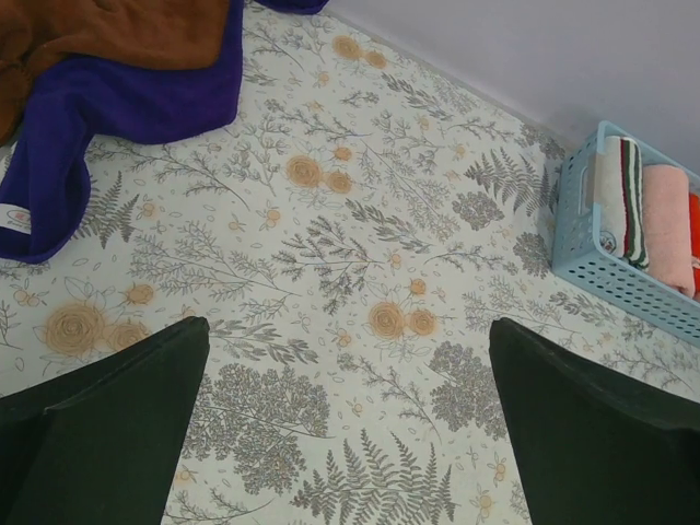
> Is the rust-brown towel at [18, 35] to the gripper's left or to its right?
left
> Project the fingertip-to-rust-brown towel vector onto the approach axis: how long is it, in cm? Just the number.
32.3
